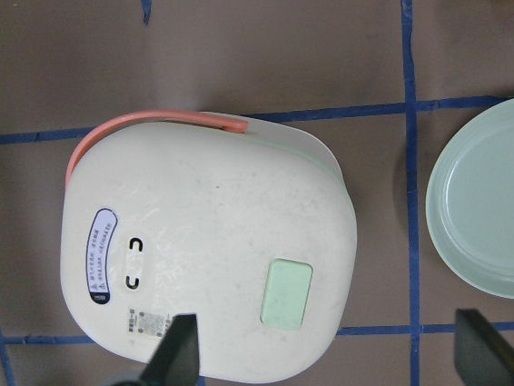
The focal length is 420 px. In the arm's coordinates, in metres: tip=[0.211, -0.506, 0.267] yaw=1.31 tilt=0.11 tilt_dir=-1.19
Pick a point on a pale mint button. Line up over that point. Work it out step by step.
Pale mint button: at (289, 276)
Where the gripper would land: (326, 244)
Gap right in the image ≈ -0.022 m
Gap up in the image ≈ -0.019 m
Image right, in the arm's axes = (cos(yaw), sin(yaw)) = (cos(1.31), sin(1.31)) = (0.258, 0.966)
Image up, in the arm's axes = (-sin(yaw), cos(yaw)) = (-0.966, 0.258)
Move = gap right × image right + gap up × image up = -0.022 × (0.258, 0.966) + (-0.019) × (-0.966, 0.258) = (0.013, -0.026) m
Goal = tip + move = (0.211, -0.506) + (0.013, -0.026) = (0.224, -0.532) m
Length of the move = √(0.013² + (-0.026)²) = 0.029 m
Lined up already (within 0.02 m)? 0.029 ≥ 0.02, so no
